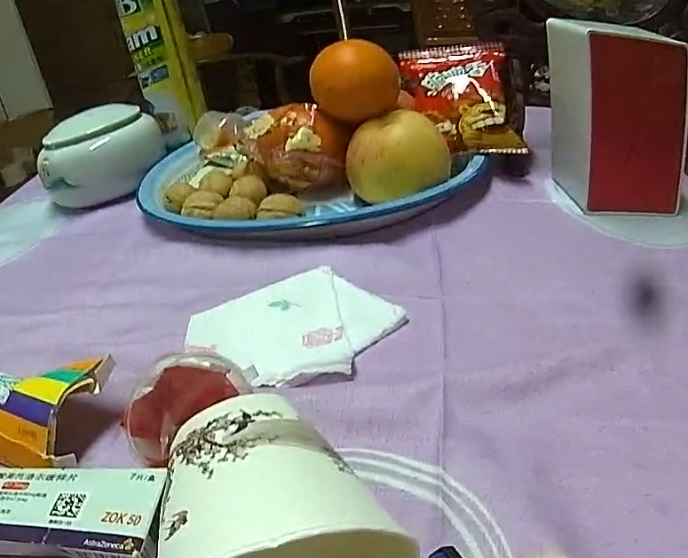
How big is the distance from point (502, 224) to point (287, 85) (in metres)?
1.73

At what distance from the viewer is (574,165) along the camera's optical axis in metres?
0.41

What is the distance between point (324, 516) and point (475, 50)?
444mm

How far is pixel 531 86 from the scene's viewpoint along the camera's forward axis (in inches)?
18.13

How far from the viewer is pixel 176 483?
0.17m

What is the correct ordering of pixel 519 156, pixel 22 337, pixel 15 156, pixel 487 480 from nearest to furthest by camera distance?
pixel 487 480, pixel 22 337, pixel 519 156, pixel 15 156

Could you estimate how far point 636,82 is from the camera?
0.34 m

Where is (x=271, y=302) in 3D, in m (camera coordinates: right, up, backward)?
(-0.041, -0.013, -0.311)

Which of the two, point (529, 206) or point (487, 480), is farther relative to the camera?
point (529, 206)

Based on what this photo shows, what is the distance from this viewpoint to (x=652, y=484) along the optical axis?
192mm

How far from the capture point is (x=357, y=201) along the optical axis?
0.44 metres

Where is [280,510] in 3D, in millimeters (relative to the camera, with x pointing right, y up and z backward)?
(-17, -67, -148)

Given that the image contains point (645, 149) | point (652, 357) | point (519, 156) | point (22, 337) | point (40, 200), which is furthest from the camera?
point (40, 200)

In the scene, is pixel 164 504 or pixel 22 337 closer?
pixel 164 504

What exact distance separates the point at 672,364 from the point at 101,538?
283 mm

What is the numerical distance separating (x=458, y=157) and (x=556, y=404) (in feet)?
0.87

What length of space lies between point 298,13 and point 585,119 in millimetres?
3482

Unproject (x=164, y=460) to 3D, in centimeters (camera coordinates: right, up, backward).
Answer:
(-7.4, -7.5, -20.9)

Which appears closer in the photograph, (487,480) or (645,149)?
(487,480)

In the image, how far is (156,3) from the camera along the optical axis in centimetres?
50.3

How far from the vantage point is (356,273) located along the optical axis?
342 mm

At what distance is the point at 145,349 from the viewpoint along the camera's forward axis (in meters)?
0.30

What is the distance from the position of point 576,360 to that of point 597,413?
3.6 centimetres
